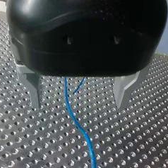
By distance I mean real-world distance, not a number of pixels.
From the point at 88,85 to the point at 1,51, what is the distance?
21.8 cm

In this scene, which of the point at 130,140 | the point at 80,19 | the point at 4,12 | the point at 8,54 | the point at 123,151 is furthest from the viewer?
the point at 4,12

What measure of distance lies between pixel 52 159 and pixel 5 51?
0.30m

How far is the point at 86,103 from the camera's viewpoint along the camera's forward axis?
16.63 inches

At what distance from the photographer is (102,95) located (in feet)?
1.53

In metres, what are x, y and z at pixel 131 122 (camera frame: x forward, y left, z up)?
(0.416, -0.089, -0.073)

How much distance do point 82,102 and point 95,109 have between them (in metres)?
0.03

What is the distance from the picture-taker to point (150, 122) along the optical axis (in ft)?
1.42

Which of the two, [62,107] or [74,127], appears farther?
[62,107]

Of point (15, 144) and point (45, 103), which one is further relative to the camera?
point (45, 103)

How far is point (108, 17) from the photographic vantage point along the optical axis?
0.08m

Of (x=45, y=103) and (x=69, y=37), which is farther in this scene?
(x=45, y=103)

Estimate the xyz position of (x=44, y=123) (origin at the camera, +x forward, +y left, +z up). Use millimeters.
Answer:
(347, 65, -66)

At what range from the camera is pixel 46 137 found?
0.33 meters

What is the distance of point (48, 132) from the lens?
0.34 m

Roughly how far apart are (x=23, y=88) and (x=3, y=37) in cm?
20.7

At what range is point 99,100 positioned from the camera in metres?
0.44

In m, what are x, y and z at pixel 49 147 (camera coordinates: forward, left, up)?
(0.313, 0.051, -0.095)

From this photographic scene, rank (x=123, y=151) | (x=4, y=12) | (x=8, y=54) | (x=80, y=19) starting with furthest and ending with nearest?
(x=4, y=12) > (x=8, y=54) > (x=123, y=151) > (x=80, y=19)

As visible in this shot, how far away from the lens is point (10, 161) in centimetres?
27.6

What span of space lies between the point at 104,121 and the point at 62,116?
0.08 meters

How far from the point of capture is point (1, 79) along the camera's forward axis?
406mm

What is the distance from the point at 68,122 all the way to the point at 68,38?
299mm
